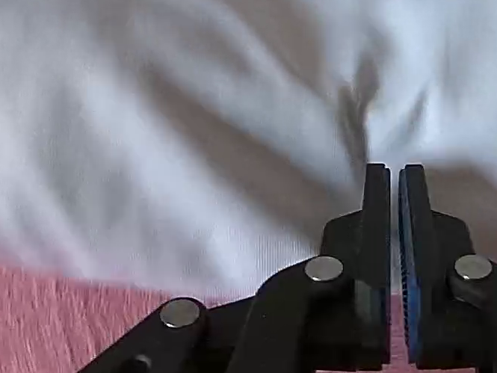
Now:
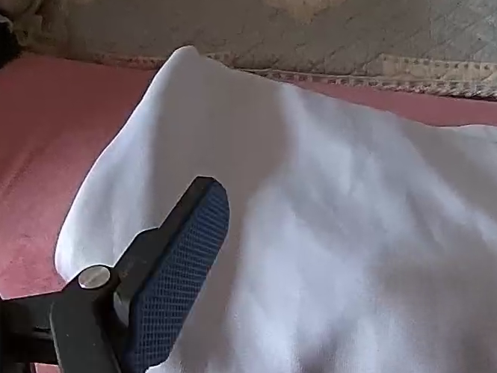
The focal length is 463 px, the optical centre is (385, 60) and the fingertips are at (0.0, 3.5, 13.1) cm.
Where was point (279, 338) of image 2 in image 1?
out of view
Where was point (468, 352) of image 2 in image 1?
[56, 106]
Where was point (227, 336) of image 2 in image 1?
out of view
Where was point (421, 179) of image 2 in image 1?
out of view
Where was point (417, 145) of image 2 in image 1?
out of view
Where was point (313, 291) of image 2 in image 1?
out of view
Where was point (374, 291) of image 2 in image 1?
out of view
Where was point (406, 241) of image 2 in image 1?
out of view
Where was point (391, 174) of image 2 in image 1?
out of view
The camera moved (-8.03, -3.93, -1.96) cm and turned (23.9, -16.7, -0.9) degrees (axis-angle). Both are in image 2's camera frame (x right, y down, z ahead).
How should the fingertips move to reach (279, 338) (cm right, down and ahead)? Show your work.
In image 1: out of view, so can't triangulate
Depth ~ 11.6 cm
Right of the camera ~ -3.1 cm
Down from the camera ~ 8.2 cm
Offset = (right, down, depth) - fingertips = (-3.1, 8.2, 11.6) - (0.0, 3.5, 13.1) = (-3.1, 4.7, -1.5) cm
Would closing now pinch that exact spot? no
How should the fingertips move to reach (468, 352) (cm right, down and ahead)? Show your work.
In image 1: (56, 106)
Lens distortion: too large to triangulate
Depth ~ 12.1 cm
Right of the camera ~ 2.6 cm
Down from the camera ~ 9.0 cm
Offset = (right, down, depth) - fingertips = (2.6, 9.0, 12.1) - (0.0, 3.5, 13.1) = (2.6, 5.5, -1.0) cm
Would closing now pinch that exact spot? no
